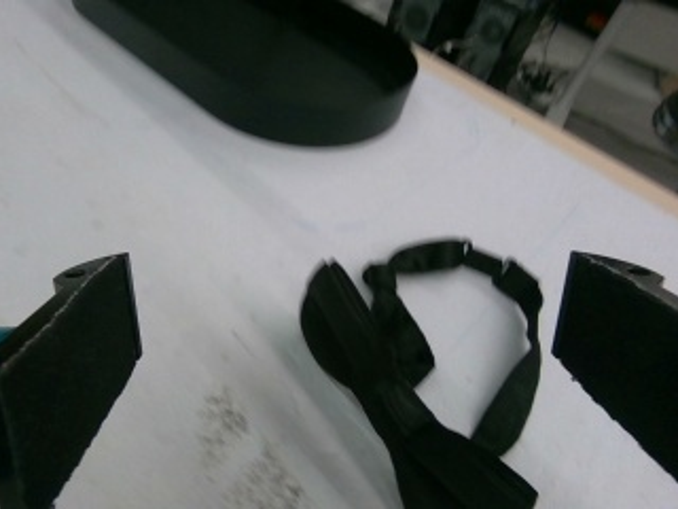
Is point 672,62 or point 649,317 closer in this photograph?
point 649,317

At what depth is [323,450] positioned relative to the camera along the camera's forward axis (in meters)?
0.162

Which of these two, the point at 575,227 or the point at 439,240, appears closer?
the point at 439,240

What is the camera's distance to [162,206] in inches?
8.59

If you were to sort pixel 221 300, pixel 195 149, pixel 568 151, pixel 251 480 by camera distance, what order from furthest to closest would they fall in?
pixel 568 151 > pixel 195 149 > pixel 221 300 > pixel 251 480

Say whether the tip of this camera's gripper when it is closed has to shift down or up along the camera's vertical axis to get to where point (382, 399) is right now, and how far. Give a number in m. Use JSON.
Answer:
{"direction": "down", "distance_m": 0.041}

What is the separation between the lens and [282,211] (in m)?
0.235

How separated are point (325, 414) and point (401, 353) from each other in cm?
3.8

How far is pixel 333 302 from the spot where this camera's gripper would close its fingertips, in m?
0.052

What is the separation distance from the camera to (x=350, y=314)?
16.0cm

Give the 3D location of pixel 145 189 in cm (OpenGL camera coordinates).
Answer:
(-9.7, 3.2, -22.3)

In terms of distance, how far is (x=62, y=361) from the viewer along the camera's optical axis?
6.3 cm

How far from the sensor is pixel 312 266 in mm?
216

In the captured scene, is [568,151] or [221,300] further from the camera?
[568,151]

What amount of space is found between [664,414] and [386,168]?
0.707ft

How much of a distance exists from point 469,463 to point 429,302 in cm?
9.2

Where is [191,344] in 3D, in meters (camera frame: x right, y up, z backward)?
(-0.058, -0.035, -0.176)

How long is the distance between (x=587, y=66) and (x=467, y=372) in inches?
68.22

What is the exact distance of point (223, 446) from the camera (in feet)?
0.507

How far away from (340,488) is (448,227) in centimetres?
14.8

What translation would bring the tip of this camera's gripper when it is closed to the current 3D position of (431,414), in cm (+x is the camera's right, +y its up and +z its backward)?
(3.0, -4.4, -3.5)

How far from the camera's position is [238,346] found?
180 mm

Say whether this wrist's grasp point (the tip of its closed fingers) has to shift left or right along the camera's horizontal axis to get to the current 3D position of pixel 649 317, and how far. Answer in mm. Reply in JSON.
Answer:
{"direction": "right", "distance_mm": 52}

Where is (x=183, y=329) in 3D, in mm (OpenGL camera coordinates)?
(-62, -30, -179)

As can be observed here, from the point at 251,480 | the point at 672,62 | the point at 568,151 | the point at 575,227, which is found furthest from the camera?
the point at 672,62

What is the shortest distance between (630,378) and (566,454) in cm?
12.1

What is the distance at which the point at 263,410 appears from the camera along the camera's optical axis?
0.544 ft
